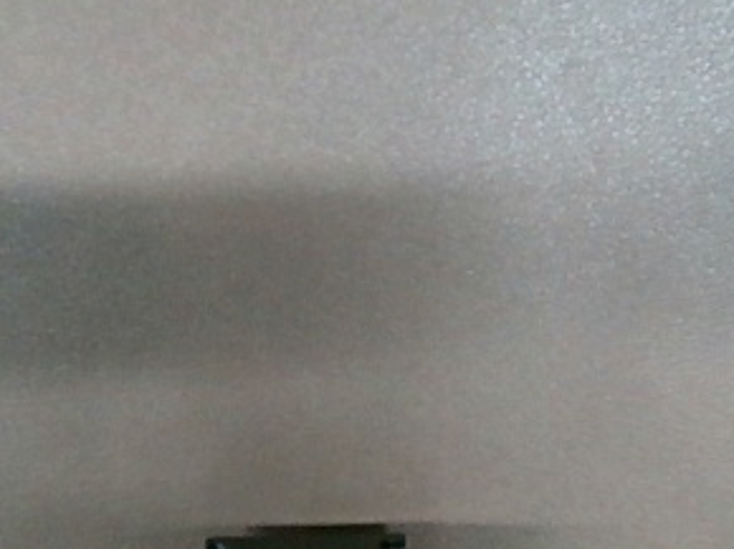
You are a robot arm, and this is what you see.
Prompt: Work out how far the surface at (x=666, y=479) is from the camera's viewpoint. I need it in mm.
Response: 158 mm

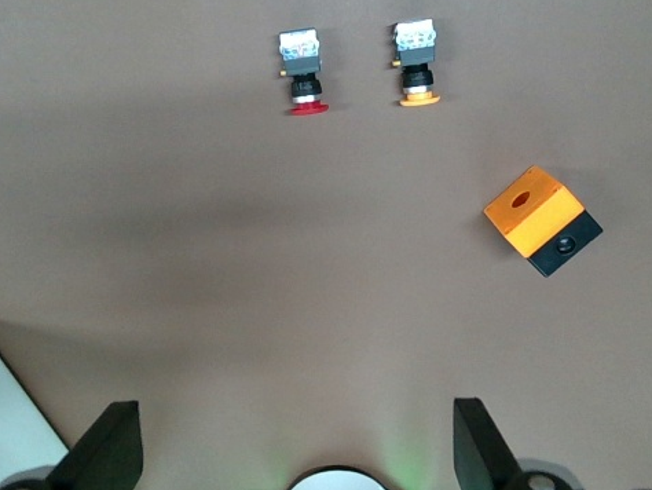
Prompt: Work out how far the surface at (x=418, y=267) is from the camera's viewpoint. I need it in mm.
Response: 595 mm

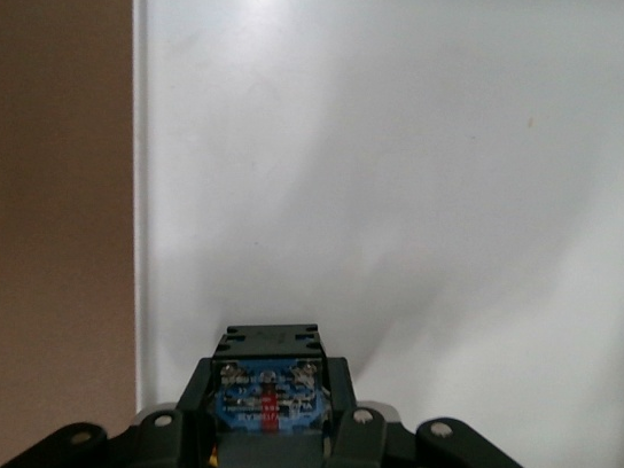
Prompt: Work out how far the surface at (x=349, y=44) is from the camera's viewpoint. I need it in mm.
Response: 149 mm

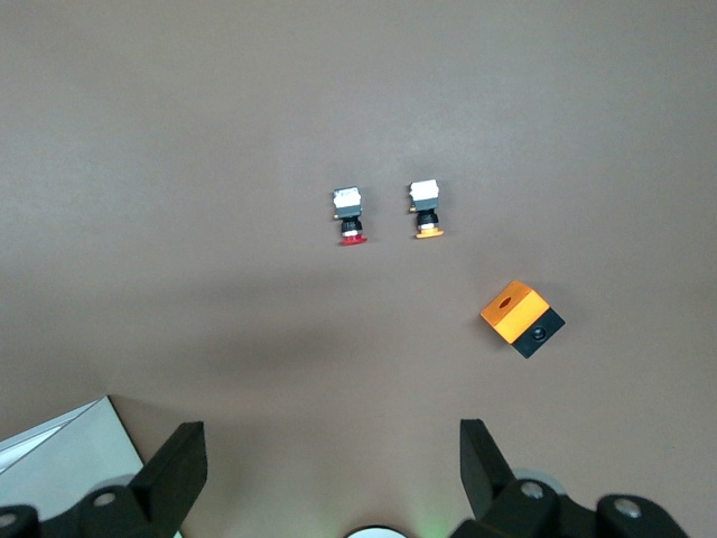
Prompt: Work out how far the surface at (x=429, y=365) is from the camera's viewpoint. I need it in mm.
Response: 656 mm

